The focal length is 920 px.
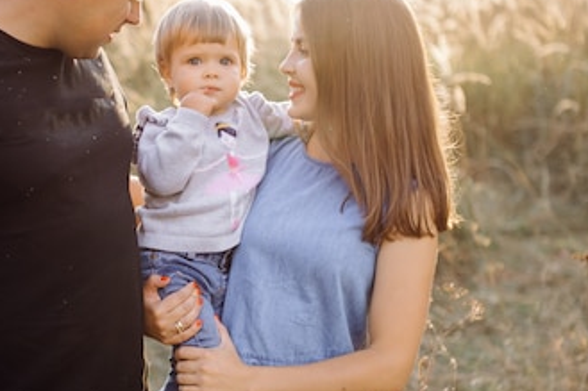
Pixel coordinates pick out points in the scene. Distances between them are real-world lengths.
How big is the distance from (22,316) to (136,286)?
0.30 meters

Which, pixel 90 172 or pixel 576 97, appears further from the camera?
pixel 576 97

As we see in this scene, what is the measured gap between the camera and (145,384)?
1953mm

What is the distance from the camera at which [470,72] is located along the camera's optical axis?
7.08 metres

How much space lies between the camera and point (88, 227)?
1670 millimetres

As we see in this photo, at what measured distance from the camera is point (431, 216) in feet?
6.21

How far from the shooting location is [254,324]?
1921 millimetres

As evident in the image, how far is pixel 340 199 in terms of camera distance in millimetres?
1929

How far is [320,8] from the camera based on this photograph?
199 centimetres

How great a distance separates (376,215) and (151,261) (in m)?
0.55

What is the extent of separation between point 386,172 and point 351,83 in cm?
21

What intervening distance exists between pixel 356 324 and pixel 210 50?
716 millimetres

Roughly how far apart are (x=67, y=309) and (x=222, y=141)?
1.99ft

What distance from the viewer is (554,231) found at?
6.23 metres

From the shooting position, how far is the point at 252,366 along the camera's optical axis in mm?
1876

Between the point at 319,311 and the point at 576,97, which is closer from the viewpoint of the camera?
the point at 319,311

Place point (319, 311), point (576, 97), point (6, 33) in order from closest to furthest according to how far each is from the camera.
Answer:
point (6, 33), point (319, 311), point (576, 97)

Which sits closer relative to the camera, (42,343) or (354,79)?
(42,343)

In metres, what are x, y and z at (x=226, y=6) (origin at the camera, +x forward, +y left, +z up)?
(2.17, 0.16, 0.44)

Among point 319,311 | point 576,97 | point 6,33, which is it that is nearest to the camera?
point 6,33

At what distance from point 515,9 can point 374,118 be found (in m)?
6.06

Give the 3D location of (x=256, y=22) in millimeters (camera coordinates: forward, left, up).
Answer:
(7623, 312, 1420)

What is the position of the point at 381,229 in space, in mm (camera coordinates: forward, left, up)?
(1856, -174, -68)
